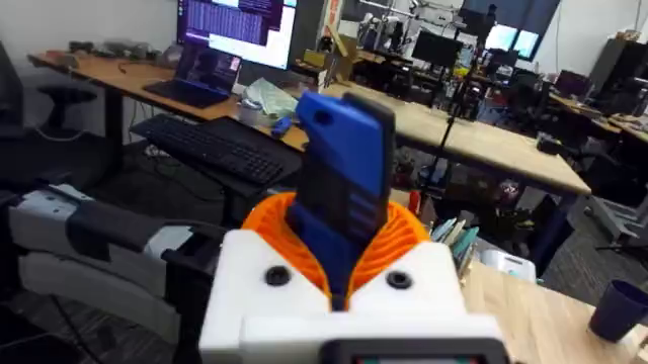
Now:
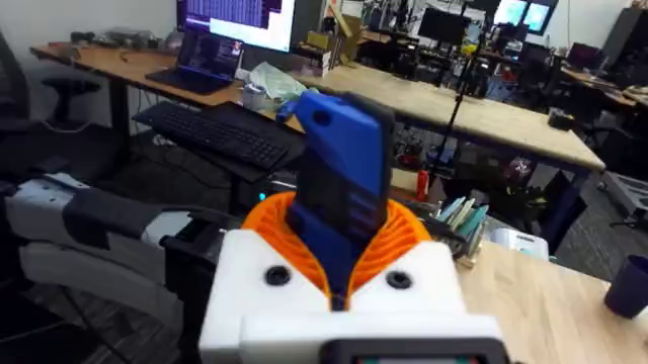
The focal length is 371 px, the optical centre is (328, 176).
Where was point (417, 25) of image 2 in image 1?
[411, 47]
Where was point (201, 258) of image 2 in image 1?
[201, 272]
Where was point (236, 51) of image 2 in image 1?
[234, 66]
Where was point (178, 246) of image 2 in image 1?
[179, 259]
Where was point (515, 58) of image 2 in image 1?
[506, 82]
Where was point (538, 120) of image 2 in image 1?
[526, 144]
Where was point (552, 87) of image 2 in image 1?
[540, 112]
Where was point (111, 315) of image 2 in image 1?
[94, 329]
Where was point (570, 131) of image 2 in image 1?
[557, 156]
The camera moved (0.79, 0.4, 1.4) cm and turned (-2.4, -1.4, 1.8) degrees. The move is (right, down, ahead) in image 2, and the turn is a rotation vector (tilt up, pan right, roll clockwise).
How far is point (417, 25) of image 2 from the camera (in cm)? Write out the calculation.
In image 1: (411, 47)
Lens distortion: small
With the camera's turn undone = (411, 47) rotated by (2.4, 1.4, -1.8) degrees = (418, 26)
Shift in x = 418 − 417 = 1 px, too small to triangulate
Estimated depth ≈ 379.2 cm
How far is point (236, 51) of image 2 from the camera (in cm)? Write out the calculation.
In image 1: (234, 66)
Lens distortion: small
With the camera's turn undone = (234, 66) rotated by (2.4, 1.4, -1.8) degrees = (239, 53)
Shift in x = 239 − 236 = 3 px, too small to triangulate
Estimated depth ≈ 171.7 cm
